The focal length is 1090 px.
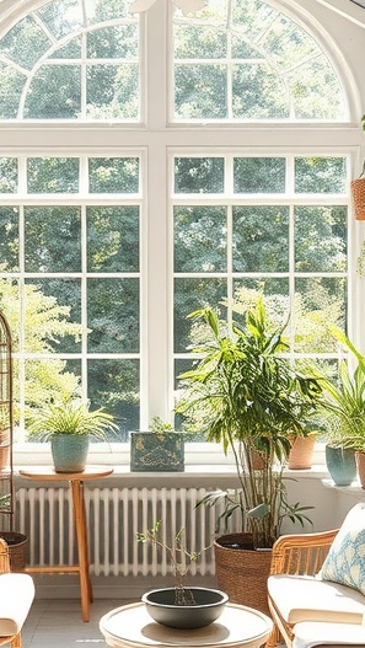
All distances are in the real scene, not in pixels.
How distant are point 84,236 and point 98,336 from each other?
2.11 ft

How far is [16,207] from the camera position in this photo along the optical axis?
278 inches

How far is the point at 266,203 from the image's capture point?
23.2ft

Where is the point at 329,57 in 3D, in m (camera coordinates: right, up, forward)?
(0.95, 1.70, 7.10)

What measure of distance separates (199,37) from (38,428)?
8.89 ft

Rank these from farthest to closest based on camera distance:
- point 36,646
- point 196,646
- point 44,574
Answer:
point 44,574
point 36,646
point 196,646

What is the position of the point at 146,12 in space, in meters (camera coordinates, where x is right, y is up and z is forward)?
(-0.22, 1.96, 7.02)

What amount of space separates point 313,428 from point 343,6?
2601 mm

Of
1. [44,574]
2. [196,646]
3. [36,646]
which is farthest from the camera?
[44,574]

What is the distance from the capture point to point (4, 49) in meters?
7.10

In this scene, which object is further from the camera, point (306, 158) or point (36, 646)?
point (306, 158)

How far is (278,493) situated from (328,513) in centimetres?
45

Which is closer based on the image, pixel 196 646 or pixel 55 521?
pixel 196 646

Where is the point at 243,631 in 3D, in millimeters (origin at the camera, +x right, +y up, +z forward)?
(239, -1195, 4180)

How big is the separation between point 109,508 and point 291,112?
278 centimetres

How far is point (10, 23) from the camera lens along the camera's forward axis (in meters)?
7.06

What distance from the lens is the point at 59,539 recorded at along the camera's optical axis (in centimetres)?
658

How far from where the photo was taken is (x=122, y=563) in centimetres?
671

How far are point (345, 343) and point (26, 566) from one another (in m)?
2.30

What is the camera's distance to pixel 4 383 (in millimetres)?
6724

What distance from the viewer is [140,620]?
4366 millimetres

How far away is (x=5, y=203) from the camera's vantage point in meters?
7.04
